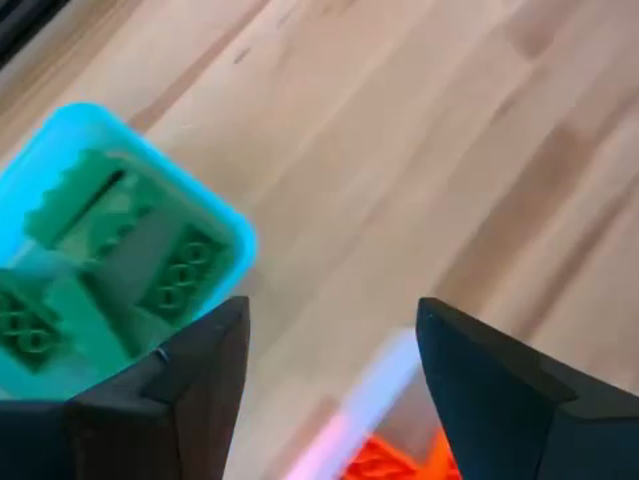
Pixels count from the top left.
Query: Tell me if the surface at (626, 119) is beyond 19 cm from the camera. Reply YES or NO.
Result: YES
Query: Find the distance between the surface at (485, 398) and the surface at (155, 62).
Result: approximately 30.0 cm
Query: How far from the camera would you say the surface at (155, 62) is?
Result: approximately 29.3 cm
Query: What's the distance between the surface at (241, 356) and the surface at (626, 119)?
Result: approximately 39.9 cm
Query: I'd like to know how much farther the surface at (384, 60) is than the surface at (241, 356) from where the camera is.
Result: approximately 23.0 cm
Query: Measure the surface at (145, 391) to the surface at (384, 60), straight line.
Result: approximately 31.5 cm
